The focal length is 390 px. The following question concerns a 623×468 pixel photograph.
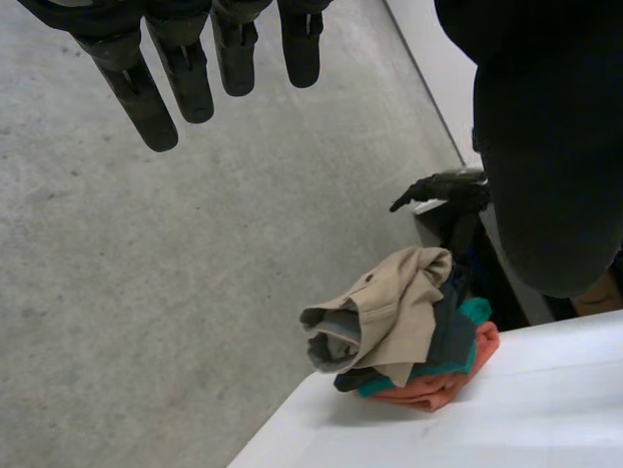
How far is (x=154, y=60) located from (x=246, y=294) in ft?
1.914

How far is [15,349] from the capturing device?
548 mm

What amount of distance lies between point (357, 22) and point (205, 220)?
161.3cm

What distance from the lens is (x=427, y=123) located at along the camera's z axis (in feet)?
7.605

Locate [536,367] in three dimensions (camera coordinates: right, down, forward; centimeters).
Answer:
(31.3, 18.6, 54.0)

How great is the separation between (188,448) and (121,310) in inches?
10.47

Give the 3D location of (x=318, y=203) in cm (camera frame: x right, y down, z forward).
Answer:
(2.0, -9.2, 121.3)

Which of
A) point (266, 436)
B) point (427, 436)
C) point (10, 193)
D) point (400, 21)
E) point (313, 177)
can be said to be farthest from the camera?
point (400, 21)

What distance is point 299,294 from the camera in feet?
3.335

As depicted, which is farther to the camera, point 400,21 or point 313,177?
point 400,21

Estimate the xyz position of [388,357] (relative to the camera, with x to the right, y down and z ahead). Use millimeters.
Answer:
(105, 170, 537)

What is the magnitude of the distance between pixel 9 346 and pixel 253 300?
456 millimetres

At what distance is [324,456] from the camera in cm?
58.6

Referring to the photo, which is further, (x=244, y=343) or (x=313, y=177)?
(x=313, y=177)

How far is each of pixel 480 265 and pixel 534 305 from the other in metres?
0.294

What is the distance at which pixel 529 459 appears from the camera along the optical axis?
1.326ft

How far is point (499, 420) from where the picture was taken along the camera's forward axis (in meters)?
0.478

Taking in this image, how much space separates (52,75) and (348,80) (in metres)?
1.210

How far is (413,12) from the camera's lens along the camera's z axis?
2.351 metres

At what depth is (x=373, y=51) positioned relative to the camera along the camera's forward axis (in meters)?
2.032

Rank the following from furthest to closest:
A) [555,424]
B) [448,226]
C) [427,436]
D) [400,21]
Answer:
[400,21], [448,226], [427,436], [555,424]

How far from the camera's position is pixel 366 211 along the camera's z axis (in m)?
1.420

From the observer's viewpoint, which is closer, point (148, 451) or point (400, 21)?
point (148, 451)
